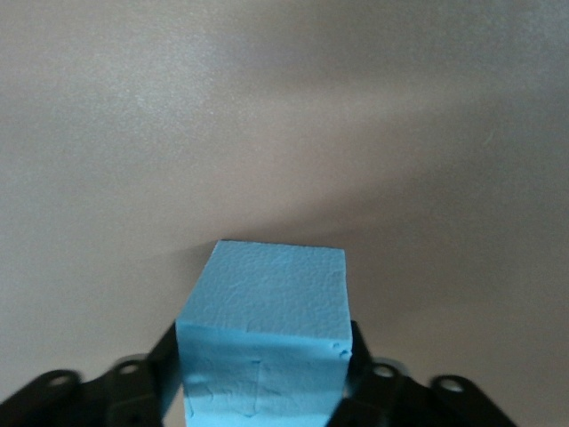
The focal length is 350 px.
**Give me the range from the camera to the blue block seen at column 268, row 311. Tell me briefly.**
Around 11.8 cm.

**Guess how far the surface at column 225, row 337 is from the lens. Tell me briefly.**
Looks like 11.0 cm.

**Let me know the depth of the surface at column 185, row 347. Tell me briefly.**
Around 11.3 cm.

